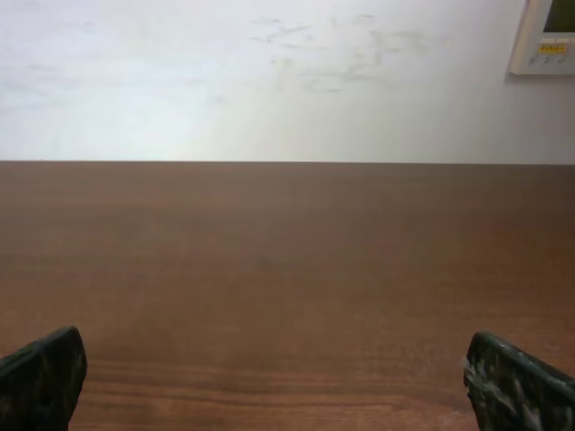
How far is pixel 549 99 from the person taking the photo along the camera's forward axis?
581 mm

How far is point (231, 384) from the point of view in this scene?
277mm

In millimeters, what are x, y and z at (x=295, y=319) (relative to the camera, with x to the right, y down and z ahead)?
(6, 89, 334)

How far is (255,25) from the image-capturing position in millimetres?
524

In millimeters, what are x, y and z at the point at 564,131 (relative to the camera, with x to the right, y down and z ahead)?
(427, -130, 606)

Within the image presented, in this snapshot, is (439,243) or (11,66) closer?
(439,243)

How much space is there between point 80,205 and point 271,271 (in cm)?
28.4

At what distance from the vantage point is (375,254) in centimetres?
41.6

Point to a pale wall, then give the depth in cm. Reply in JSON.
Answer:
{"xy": [255, 72], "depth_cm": 55.5}

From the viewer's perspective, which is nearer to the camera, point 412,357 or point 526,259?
point 412,357

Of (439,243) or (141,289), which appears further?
(439,243)

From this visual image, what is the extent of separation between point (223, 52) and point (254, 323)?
1.278ft

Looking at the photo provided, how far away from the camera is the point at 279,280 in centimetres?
37.6

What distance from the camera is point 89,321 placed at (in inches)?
12.80

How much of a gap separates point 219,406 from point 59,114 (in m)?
0.52

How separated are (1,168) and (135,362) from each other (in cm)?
48.3

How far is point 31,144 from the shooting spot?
60.3 centimetres

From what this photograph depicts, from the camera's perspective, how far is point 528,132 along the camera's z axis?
0.60 m
